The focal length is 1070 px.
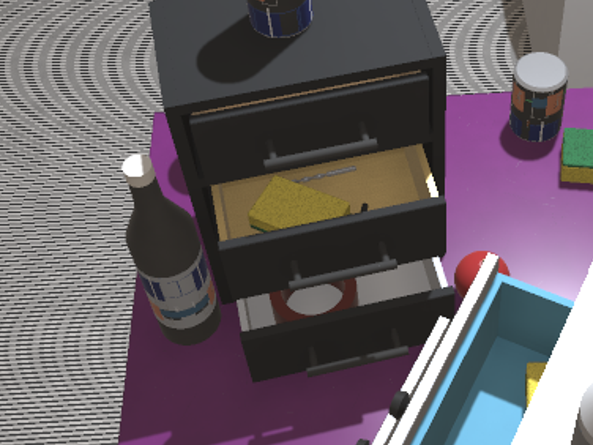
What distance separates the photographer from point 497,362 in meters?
1.082

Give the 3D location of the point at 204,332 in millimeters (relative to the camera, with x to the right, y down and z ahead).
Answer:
(-111, 133, 1322)

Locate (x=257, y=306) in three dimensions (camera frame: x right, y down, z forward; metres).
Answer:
(-0.047, 0.104, 1.335)

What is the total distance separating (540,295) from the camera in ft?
3.286

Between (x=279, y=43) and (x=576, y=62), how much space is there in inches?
54.72

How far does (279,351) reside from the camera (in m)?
1.229

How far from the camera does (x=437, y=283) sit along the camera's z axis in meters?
1.254

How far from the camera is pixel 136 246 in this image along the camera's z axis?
1186mm

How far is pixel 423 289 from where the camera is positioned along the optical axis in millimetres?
1324

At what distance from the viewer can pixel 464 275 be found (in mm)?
1285

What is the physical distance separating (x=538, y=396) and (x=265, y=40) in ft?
1.536

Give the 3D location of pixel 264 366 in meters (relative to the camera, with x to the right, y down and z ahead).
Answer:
(-0.036, 0.167, 1.250)

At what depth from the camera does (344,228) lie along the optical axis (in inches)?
44.71

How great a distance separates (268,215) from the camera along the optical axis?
4.060ft
